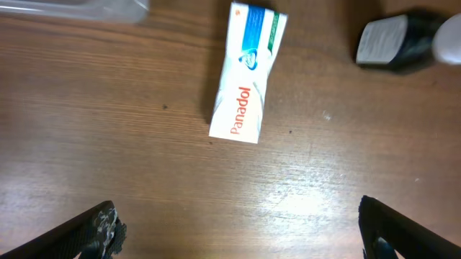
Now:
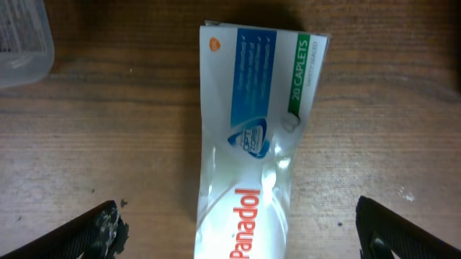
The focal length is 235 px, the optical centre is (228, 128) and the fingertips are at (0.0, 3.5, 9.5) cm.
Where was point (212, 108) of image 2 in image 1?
[233, 41]
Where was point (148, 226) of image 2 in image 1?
[177, 124]
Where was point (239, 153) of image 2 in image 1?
[243, 66]
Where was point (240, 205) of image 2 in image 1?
[240, 97]
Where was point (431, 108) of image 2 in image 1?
[337, 65]
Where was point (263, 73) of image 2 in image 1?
[258, 28]
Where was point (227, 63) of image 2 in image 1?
[242, 21]
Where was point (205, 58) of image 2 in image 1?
[233, 18]
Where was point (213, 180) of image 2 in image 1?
[227, 81]
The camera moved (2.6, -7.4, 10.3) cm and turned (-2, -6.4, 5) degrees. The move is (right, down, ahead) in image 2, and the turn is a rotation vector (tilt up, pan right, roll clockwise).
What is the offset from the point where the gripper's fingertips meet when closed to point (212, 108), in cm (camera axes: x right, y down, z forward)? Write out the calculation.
Match in image 1: (233, 41)
Lens distortion: small
Corrected for the turn = (233, 41) rotated by (2, 6.4, -5) degrees = (251, 30)
Parallax in y = 30 - 108 = -78 px
Pixels from centre = 30 - 128 = -98 px
Depth = (focal length × move down - pixels from centre × move ahead) / parallax = (235 × (-7.4) - (-98) × 10.3) / (-78) = (-1739 - (-1009.4)) / (-78) = -729.6 / (-78) = 9.4 cm
Right of the camera = (x - centre x) × depth / focal length = (212 - 228) × 9.4 / 235 = -0.6 cm
Down from the camera = (y - centre y) × depth / focal length = (108 - 128) × 9.4 / 235 = -0.8 cm
Offset = (right, down, depth) - fingertips = (-0.6, -0.8, 9.4) - (0.0, 3.5, 9.5) = (-0.6, -4.3, -0.1) cm
Between the fingers? no
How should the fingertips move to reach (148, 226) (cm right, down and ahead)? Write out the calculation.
Match in image 1: (177, 124)
Lens distortion: small
Corrected for the turn = (177, 124) rotated by (2, 6.4, -5) degrees = (203, 119)
Parallax in y = 119 - 226 = -107 px
Pixels from centre = 119 - 128 = -9 px
Depth = (focal length × move down - pixels from centre × move ahead) / parallax = (235 × (-7.4) - (-9) × 10.3) / (-107) = (-1739 - (-92.7)) / (-107) = -1646.3 / (-107) = 15.4 cm
Right of the camera = (x - centre x) × depth / focal length = (148 - 228) × 15.4 / 235 = -5.2 cm
Down from the camera = (y - centre y) × depth / focal length = (226 - 128) × 15.4 / 235 = 6.4 cm
Offset = (right, down, depth) - fingertips = (-5.2, 6.4, 15.4) - (0.0, 3.5, 9.5) = (-5.2, 2.9, 5.9) cm
Between the fingers? no
